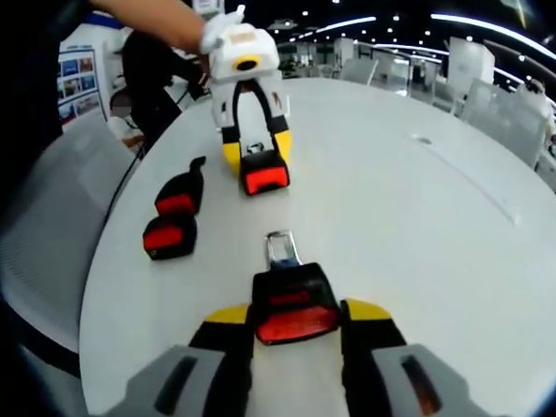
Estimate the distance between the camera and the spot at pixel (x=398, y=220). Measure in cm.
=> 17.7 cm.
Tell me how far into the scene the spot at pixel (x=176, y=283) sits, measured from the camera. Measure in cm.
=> 15.1 cm.
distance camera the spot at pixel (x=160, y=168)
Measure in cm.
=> 33.6 cm.
